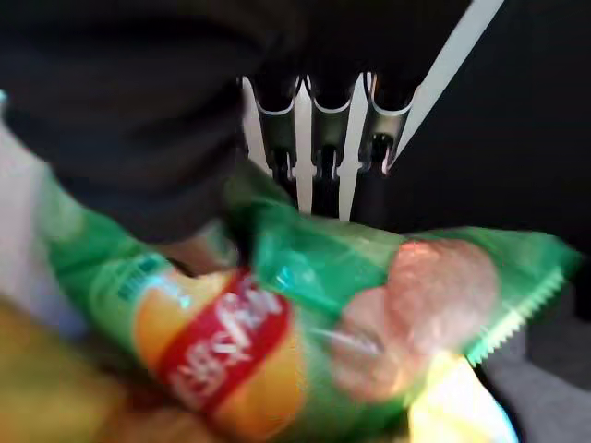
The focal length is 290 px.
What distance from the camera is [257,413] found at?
9.7cm

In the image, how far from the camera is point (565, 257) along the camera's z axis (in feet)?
0.302

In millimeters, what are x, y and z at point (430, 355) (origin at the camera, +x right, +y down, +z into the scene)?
(46, 37, 89)

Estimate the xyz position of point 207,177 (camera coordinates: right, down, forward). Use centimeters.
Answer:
(-1.6, -1.3, 6.3)

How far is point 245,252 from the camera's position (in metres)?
0.105

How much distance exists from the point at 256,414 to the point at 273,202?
0.074 metres

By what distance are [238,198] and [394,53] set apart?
0.214ft

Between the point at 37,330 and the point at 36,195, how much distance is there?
8.1 cm

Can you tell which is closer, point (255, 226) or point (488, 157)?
point (255, 226)

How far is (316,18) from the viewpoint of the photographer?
0.183 feet

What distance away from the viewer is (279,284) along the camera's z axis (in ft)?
0.331

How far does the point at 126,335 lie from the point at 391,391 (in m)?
0.094

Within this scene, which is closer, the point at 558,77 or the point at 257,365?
the point at 257,365

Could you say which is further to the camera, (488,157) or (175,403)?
(488,157)

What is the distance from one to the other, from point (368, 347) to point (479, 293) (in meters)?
0.039

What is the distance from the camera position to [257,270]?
102 millimetres

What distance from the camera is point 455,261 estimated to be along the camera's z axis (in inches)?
3.77

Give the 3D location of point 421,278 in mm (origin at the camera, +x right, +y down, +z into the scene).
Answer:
(45, 14, 95)

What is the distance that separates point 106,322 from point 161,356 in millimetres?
27

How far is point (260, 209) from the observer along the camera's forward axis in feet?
0.352

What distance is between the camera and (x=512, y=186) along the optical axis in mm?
164
